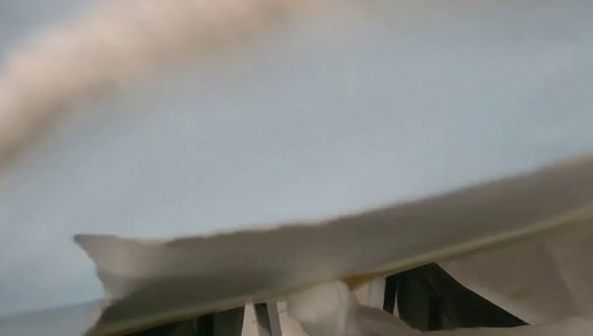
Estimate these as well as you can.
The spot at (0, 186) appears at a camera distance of 19.1cm.
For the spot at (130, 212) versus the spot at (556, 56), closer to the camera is the spot at (556, 56).
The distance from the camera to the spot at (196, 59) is 17.8cm.
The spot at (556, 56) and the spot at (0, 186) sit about 19.6cm from each other.
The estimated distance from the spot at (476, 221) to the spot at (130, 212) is 11.9cm.
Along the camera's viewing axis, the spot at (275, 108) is 17.3cm out.
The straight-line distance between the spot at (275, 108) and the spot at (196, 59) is 3.2cm.
